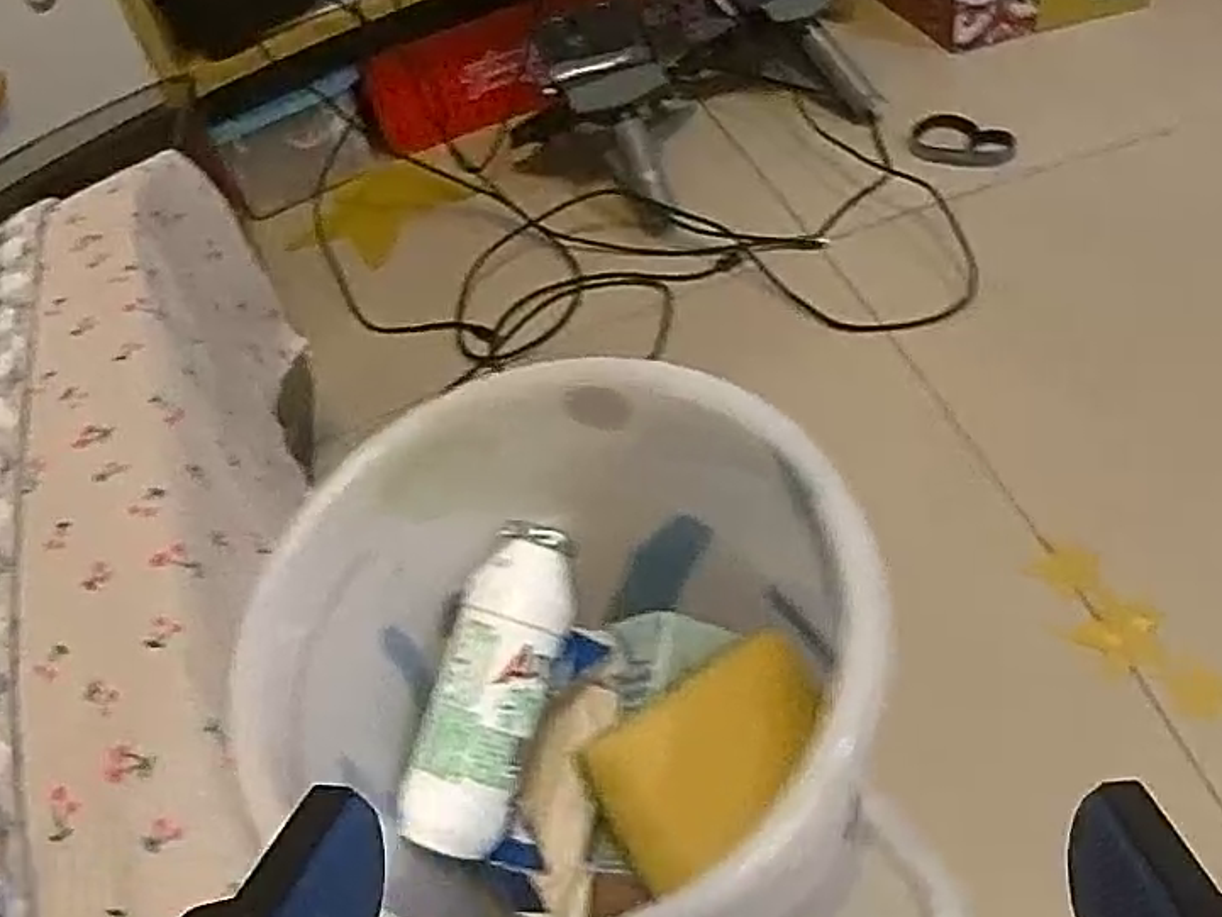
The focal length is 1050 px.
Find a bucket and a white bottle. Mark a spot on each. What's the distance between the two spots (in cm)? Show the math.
Bucket: pixel (688, 497), depth: about 35.7 cm
White bottle: pixel (519, 604), depth: about 34.7 cm
Gap in the image plane: about 6.7 cm
Depth gap = 35.7 - 34.7 = 1.0 cm
Straight-line distance = sqrt(gap in the image plane^2 + depth gap^2) = sqrt(6.7^2 + 1.0^2) = 6.8 cm
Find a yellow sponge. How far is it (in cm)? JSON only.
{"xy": [699, 765], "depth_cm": 31.9}
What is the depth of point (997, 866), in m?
0.518
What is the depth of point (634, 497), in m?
0.363
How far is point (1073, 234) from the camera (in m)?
0.788
